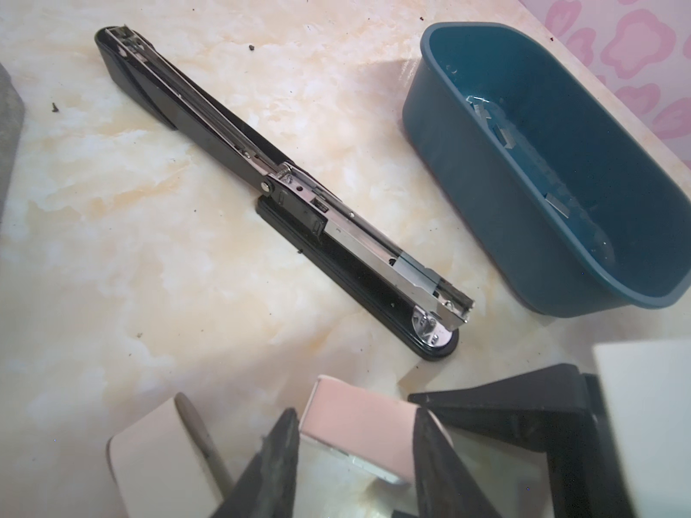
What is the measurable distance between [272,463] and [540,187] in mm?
322

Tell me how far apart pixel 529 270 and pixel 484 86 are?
0.211 meters

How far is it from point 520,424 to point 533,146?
27.4cm

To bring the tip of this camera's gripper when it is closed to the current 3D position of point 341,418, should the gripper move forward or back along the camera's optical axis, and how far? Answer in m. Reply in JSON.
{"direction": "forward", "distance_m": 0.030}

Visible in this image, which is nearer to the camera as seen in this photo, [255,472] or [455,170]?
[255,472]

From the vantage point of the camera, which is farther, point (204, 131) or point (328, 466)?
point (204, 131)

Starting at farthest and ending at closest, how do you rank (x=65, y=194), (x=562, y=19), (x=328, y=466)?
(x=562, y=19) → (x=65, y=194) → (x=328, y=466)

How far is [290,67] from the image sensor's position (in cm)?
26.1

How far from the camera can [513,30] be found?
0.269m

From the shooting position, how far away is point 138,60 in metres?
0.179

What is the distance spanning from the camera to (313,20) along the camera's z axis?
0.993 ft

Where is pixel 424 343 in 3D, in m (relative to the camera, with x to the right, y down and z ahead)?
(0.048, 0.048, 0.175)

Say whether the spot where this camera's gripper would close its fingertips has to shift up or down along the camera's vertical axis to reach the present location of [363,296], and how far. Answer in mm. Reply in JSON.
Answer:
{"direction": "up", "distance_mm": 29}

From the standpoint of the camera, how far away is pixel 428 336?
176mm

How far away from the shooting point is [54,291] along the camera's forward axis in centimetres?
14.4

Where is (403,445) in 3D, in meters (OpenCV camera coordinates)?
(0.024, 0.073, 0.120)

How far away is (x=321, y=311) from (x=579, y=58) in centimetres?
67.2

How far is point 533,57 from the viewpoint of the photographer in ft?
0.908

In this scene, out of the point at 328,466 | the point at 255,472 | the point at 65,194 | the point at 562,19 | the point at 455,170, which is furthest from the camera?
the point at 562,19

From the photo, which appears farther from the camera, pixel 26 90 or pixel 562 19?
pixel 562 19

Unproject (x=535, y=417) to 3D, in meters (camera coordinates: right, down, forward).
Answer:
(0.084, 0.066, 0.126)

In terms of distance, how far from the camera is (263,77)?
24.6cm

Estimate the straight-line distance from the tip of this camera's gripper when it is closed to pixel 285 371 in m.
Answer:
0.070

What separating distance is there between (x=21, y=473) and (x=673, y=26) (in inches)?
31.48

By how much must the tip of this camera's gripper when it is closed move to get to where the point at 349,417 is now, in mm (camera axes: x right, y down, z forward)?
(0, 13, 31)

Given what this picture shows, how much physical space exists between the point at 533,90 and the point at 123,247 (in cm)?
36.9

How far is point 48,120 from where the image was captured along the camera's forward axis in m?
0.180
